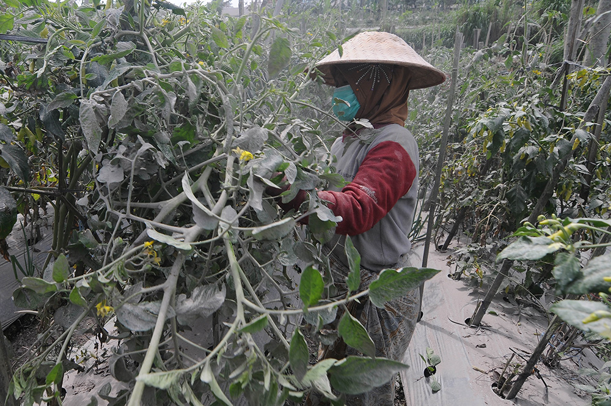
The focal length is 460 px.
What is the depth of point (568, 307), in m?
0.613
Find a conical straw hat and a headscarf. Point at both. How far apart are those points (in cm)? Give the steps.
Conical straw hat: pixel (381, 54), depth ≈ 144.7 cm
Headscarf: pixel (377, 90), depth ≈ 150.6 cm
Offset across the image ≈ 10.0 cm
Depth offset = 150.6 − 144.7 = 5.9 cm
Straight-line distance = √(offset across the image² + depth offset²) = √(10.0² + 5.9²) = 11.6 cm
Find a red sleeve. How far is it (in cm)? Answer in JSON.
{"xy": [372, 189], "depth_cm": 128.5}
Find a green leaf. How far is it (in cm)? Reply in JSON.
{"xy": [362, 373], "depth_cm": 66.5}
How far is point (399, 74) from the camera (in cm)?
150.1
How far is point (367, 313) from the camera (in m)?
1.537
